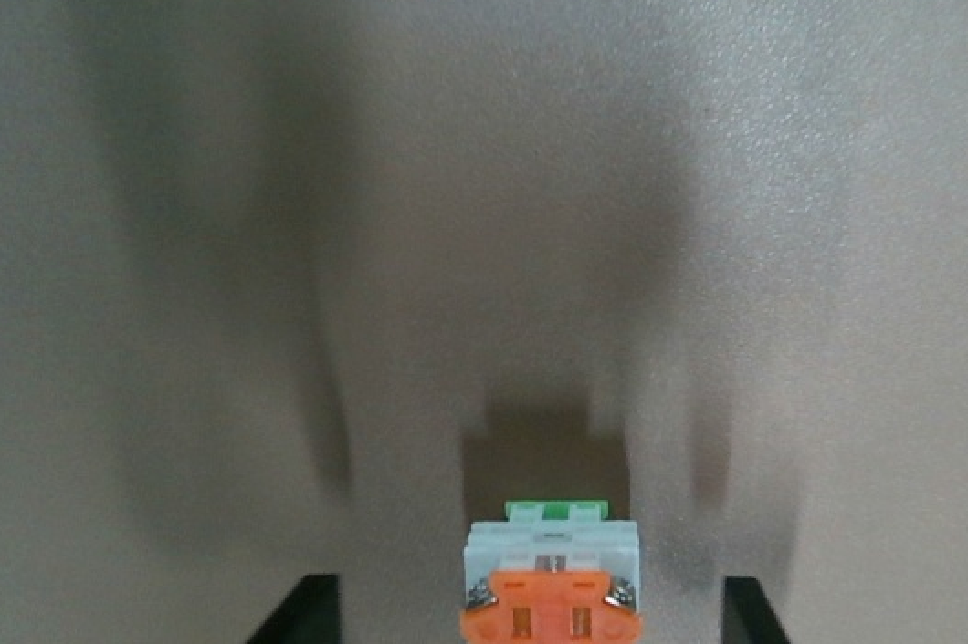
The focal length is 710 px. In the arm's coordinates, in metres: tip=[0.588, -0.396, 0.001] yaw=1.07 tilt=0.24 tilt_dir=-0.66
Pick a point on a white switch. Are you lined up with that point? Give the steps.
White switch: at (550, 633)
Where the gripper would land: (532, 598)
Offset right in the image ≈ 0.005 m
Offset up in the image ≈ 0.009 m (measured parallel to the ground, though from here the point appears below the landing spot)
Image right, in the arm's axes = (cos(yaw), sin(yaw)) = (cos(1.07), sin(1.07)) = (0.480, 0.877)
Image up, in the arm's axes = (-sin(yaw), cos(yaw)) = (-0.877, 0.480)
Move = offset right · image right + offset up · image up = 0.005 · (0.480, 0.877) + 0.009 · (-0.877, 0.480) = (-0.005, 0.009) m
Target = tip + move = (0.588, -0.396) + (-0.005, 0.009) = (0.583, -0.387) m
Length of the move = √((-0.005)² + 0.009²) = 0.010 m
Lined up (within 0.02 m)? 0.010 < 0.02, so yes
